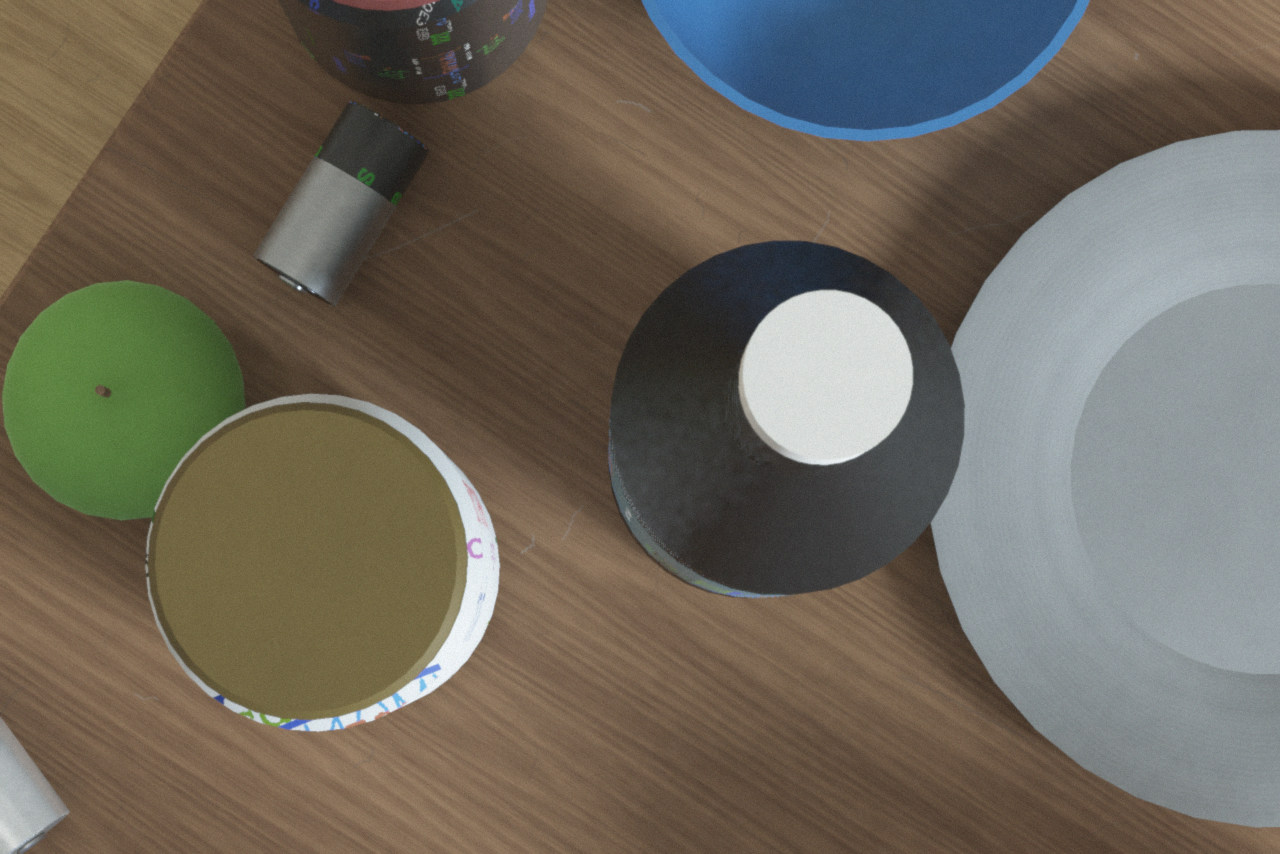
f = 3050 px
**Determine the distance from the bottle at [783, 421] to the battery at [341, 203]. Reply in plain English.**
Just about 303 millimeters.

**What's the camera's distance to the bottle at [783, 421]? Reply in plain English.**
Estimated at 536 millimeters.

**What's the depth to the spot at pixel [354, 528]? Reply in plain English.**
Around 694 millimeters.

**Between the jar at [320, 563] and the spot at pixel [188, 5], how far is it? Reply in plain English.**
It comes to 1010 millimeters.

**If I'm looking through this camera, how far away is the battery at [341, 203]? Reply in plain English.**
It's 814 millimeters away.

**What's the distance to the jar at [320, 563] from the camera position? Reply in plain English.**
Roughly 693 millimeters.

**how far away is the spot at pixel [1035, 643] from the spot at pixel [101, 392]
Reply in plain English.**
I get 257 millimeters.

